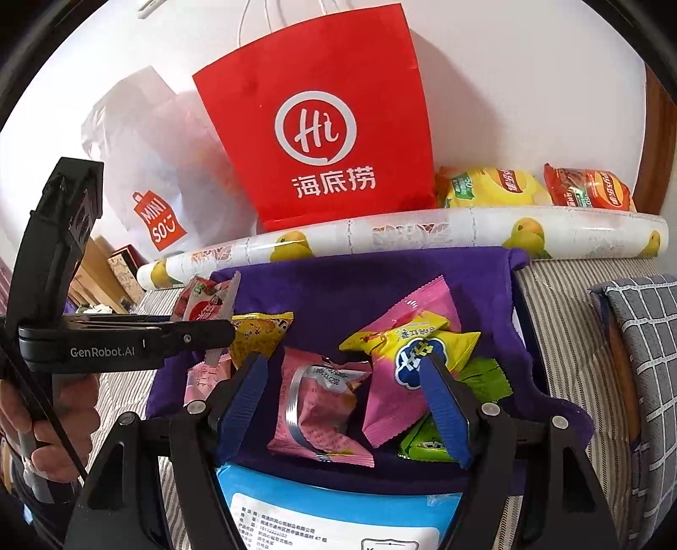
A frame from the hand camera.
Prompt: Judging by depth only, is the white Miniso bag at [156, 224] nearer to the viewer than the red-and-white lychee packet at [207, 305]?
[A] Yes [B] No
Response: B

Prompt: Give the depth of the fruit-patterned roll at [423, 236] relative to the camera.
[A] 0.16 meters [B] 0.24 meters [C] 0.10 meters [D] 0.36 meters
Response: B

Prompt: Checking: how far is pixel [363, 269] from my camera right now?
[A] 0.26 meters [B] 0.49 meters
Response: A

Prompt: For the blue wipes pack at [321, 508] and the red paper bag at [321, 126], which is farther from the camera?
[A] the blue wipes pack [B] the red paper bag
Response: B

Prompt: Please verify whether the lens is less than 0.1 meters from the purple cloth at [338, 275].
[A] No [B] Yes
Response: A

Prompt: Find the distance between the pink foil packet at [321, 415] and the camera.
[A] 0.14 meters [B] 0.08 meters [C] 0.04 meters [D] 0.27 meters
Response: A

